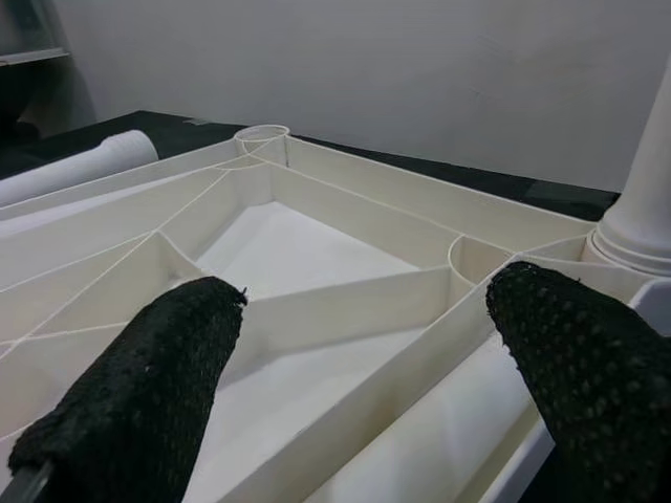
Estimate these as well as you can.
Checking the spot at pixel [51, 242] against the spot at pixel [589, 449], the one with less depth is the spot at pixel [589, 449].
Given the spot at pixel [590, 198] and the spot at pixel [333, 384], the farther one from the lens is the spot at pixel [590, 198].
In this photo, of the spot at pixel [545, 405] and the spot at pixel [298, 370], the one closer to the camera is the spot at pixel [545, 405].
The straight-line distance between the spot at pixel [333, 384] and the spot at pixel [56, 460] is 134 mm.
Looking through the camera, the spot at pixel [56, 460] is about 50 mm away.
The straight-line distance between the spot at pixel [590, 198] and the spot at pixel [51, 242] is 399 mm.
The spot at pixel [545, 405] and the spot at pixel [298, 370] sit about 122 mm from each other.
